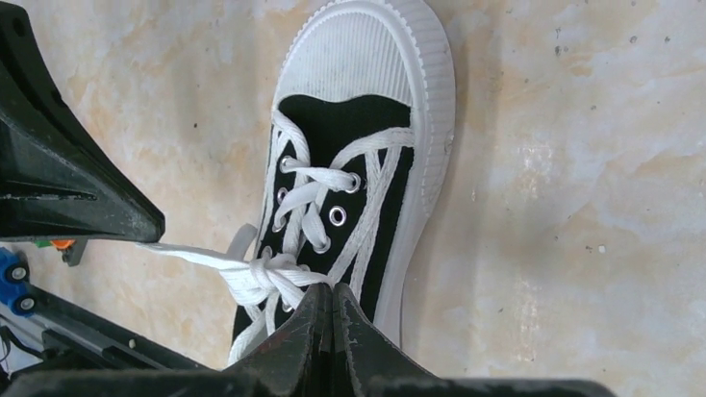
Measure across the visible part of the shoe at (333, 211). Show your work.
True size ≈ 17.7 cm
Edges: (230, 356), (450, 49)
Size in the image = √((450 - 230)² + (356 - 49)²) = 378 px
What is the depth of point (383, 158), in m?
0.17
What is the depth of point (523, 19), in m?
0.17
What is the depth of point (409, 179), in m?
0.18
